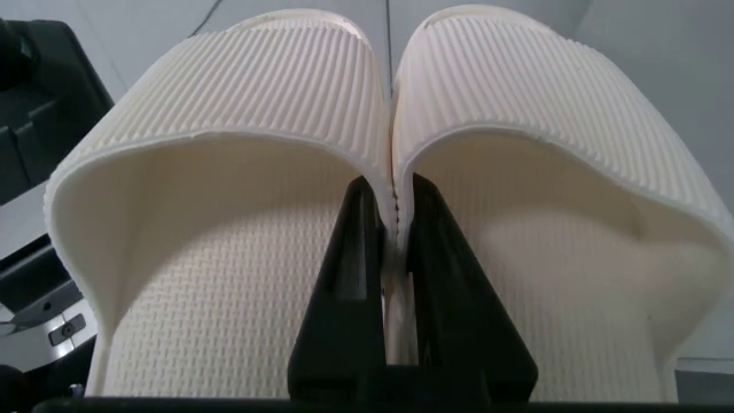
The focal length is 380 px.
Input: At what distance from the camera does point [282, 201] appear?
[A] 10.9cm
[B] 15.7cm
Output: B
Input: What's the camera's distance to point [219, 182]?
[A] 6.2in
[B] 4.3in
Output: A
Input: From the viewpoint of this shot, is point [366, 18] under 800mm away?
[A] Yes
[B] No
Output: A
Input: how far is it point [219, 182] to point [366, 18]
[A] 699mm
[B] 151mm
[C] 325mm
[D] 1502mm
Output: C
